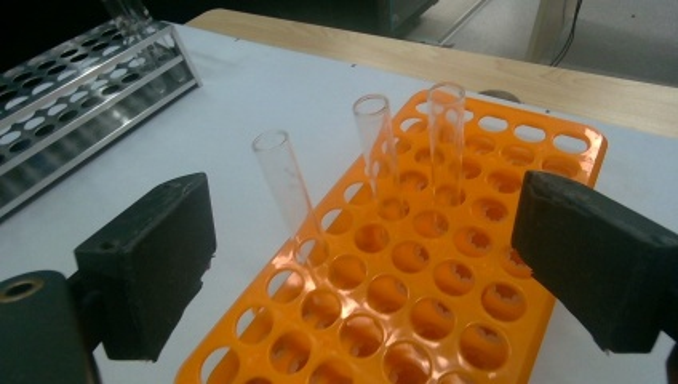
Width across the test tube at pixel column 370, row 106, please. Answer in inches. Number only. 0.6
